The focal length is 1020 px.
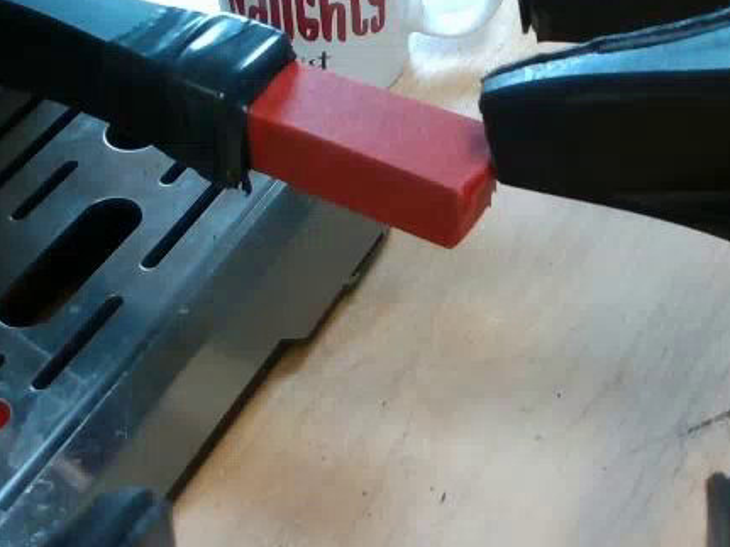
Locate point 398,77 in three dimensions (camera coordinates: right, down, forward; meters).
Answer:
(0.015, -0.087, 0.460)

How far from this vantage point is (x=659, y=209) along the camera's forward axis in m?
0.176

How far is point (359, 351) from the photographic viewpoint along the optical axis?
1.161ft

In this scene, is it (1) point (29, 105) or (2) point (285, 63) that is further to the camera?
(1) point (29, 105)

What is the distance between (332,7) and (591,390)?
0.599ft

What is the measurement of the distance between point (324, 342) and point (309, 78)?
0.166m

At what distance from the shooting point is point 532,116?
0.174m

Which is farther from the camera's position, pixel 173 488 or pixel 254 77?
pixel 173 488

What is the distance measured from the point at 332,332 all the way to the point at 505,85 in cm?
19.5

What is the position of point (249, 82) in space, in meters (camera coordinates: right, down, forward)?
(-0.022, -0.036, 0.198)

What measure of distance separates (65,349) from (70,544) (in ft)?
0.636

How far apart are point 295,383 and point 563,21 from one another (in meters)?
0.168

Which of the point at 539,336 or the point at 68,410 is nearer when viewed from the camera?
the point at 68,410

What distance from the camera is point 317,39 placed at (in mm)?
420

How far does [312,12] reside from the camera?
412 mm

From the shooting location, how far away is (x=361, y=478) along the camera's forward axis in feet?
1.044

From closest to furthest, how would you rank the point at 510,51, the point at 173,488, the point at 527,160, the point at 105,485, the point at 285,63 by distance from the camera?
the point at 527,160
the point at 285,63
the point at 105,485
the point at 173,488
the point at 510,51

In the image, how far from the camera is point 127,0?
0.213m

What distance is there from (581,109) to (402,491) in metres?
0.175

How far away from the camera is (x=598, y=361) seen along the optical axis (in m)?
0.347

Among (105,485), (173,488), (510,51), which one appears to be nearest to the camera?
(105,485)

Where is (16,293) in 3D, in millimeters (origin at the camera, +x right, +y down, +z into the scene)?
(-100, 6, 304)

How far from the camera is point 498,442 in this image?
0.326m
